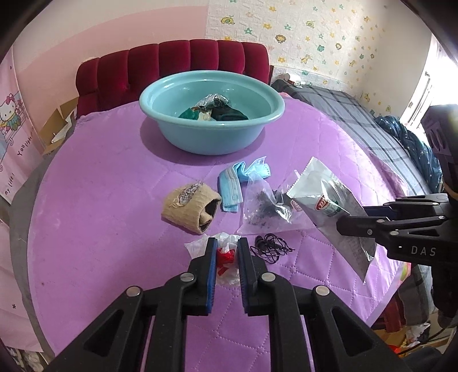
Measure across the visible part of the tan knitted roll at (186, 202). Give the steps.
Physical size ≈ 6.7 cm
Edges: (168, 194), (214, 216)
Size in the image = √((214 - 168)² + (216 - 194)²) = 51 px
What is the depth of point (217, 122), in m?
0.211
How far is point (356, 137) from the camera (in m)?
0.874
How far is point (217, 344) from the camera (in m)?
0.152
